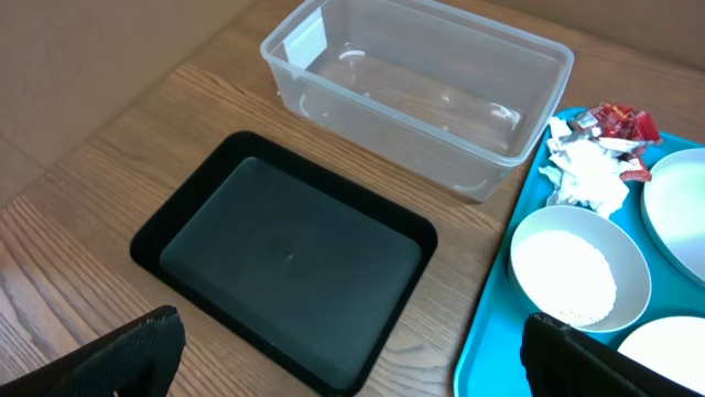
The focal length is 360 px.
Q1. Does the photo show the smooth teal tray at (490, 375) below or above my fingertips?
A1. In the photo, the smooth teal tray at (490, 375) is below the fingertips.

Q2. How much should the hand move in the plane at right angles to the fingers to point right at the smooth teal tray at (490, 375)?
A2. The move is 126 mm right and 215 mm down.

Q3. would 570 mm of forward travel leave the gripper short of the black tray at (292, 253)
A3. no

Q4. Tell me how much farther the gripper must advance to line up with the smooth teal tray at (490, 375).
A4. Around 151 mm forward.

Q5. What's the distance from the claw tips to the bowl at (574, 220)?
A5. Around 347 mm, I'd say.

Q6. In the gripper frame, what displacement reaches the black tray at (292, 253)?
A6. The hand-frame displacement from the fingertips to the black tray at (292, 253) is 67 mm left, 152 mm down and 254 mm forward.

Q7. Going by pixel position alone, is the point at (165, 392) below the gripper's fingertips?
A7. Yes.

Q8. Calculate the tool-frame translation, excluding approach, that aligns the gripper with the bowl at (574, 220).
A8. The alignment correction needed for the bowl at (574, 220) in the tool frame is 223 mm right and 105 mm down.

